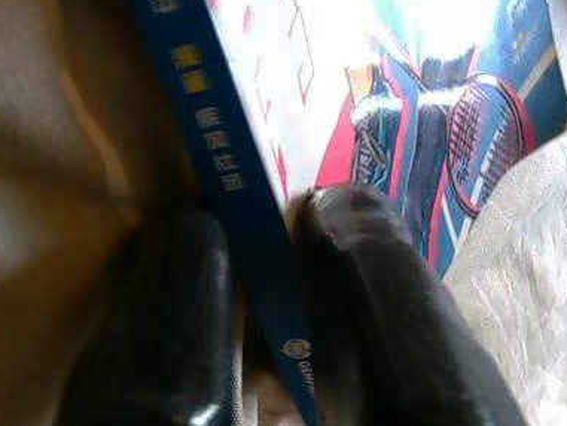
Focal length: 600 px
How far from point column 375, row 267 is point column 124, row 106 (cm)? Use a full sentence.

The straight-line distance between point column 124, row 106 and point column 375, row 267 is 4.1 centimeters.

Would you say point column 314, row 121 is behind point column 482, row 158, depth-wise, from the camera's view? Write 1 for yes and 0 for no.

0

Please verify whether the lens is less than 18 centimeters from point column 124, row 106. Write 1 for yes and 0 for no.

1

What's the range from the camera to point column 493, row 109 (cm)? Use a full sentence.

Seen from the camera, point column 493, row 109 lies at a depth of 17.1 centimeters.

What depth would a depth sensor at the camera report for point column 375, row 267 (cm)? Use a full sentence.

The distance from the camera to point column 375, row 267 is 7.1 centimeters.

Identify the one closer to the camera: point column 499, row 102 or point column 76, row 9. Use a full sentence.

Of the two, point column 499, row 102 and point column 76, row 9, the one nearest the camera is point column 76, row 9.

